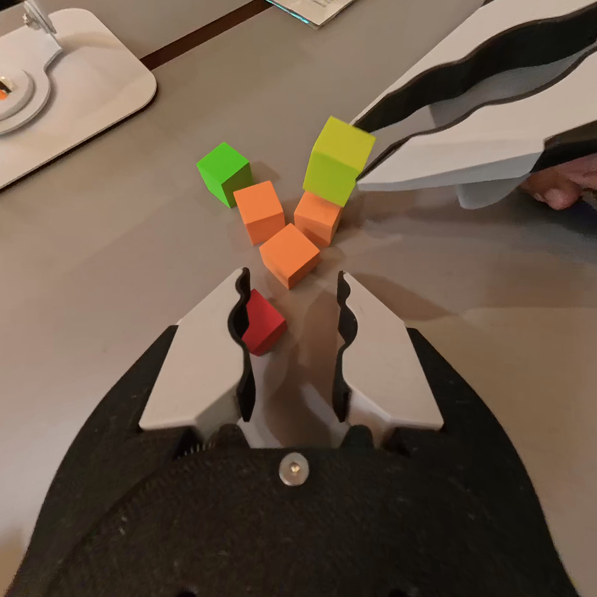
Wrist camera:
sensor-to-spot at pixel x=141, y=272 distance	17.0 centimetres
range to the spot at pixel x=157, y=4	25.3 centimetres
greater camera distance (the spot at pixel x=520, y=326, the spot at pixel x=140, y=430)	the spot at pixel x=520, y=326
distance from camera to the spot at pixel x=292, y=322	15.8 centimetres
